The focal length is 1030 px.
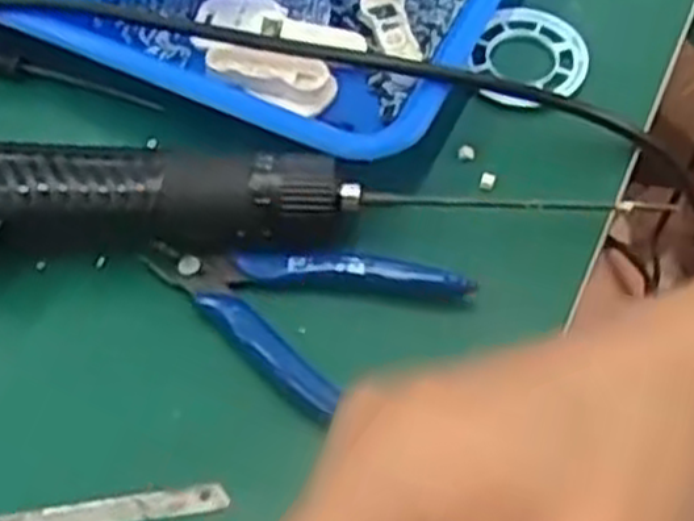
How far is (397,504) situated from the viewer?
0.235 meters

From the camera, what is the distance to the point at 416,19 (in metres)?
0.462

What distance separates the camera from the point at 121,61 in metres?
0.423

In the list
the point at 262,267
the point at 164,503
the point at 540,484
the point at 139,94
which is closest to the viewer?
the point at 540,484

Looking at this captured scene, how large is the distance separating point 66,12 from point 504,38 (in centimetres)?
18.9

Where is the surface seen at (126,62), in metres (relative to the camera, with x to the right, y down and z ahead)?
(-0.088, -0.080, 0.421)

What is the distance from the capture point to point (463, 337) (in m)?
0.396

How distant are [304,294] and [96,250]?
8.1 cm

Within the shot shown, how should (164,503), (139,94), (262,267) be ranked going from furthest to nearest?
(139,94), (262,267), (164,503)

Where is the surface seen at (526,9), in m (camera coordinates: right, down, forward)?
(0.083, -0.115, 0.464)

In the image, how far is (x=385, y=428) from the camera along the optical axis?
24.3cm

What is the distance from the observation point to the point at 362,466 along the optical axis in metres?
0.240

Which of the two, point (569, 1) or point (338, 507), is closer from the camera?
point (338, 507)

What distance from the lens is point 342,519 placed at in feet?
0.777

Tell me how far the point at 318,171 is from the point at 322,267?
0.118 feet

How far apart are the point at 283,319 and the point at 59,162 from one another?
0.099 m

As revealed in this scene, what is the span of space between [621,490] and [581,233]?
0.576ft

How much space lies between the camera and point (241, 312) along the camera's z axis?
15.18 inches

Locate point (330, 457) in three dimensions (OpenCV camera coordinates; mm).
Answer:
(-3, 45, 246)

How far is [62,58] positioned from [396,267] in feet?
0.570

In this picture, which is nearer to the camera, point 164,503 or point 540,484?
point 540,484

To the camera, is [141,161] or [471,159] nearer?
[141,161]

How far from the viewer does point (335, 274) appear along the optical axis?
389 mm
